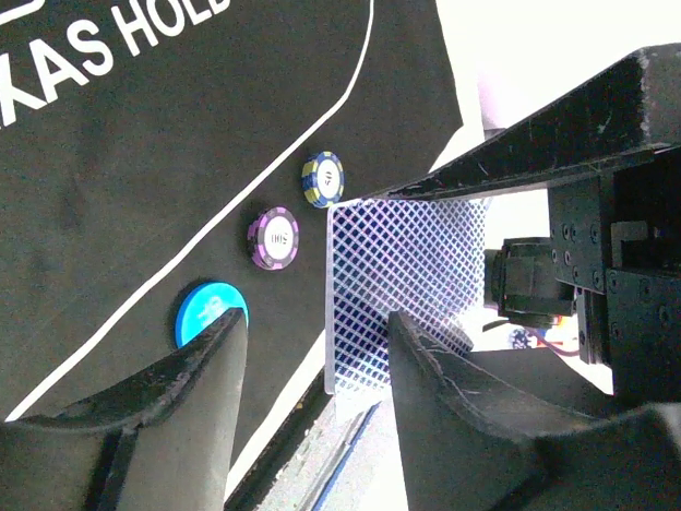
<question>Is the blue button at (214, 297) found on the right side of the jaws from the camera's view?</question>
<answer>no</answer>
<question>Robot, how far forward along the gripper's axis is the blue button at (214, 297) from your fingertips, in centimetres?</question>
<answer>7.4 centimetres forward.</answer>
